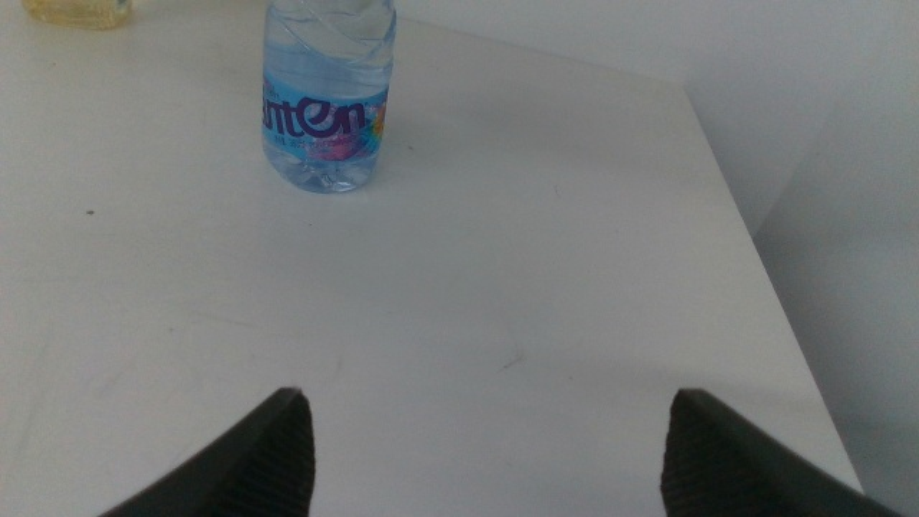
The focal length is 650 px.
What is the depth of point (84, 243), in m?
0.301
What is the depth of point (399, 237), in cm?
35.4
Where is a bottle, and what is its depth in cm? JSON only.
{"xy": [330, 36], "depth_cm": 31.9}
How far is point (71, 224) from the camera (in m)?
0.307
